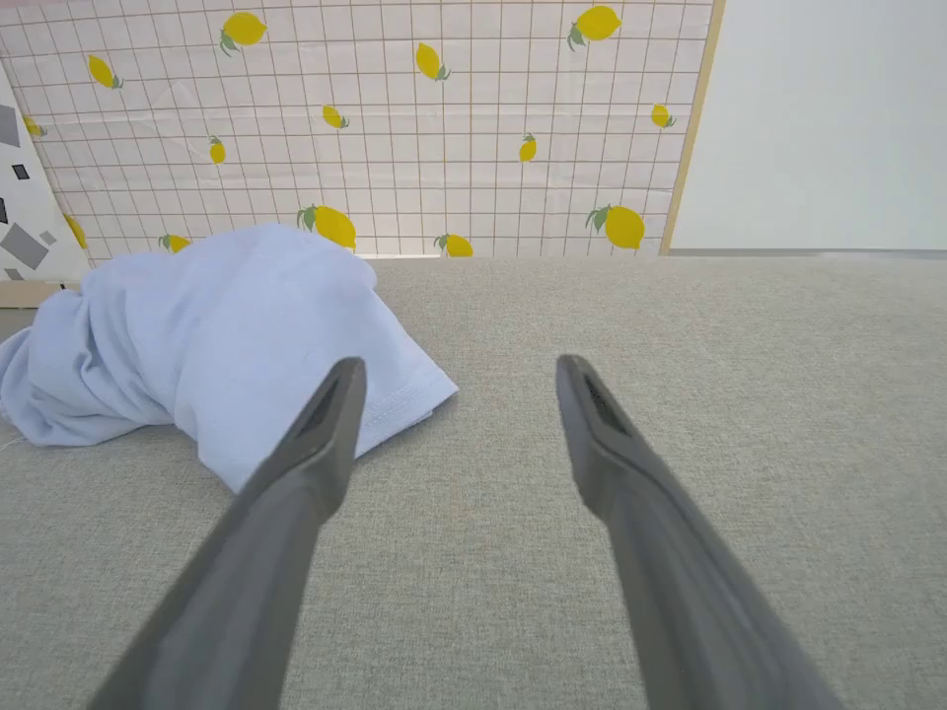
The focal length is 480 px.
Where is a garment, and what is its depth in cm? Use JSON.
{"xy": [205, 336], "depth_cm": 25.8}
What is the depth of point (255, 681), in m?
0.057
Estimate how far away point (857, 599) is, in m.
0.196
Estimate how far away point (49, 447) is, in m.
0.284
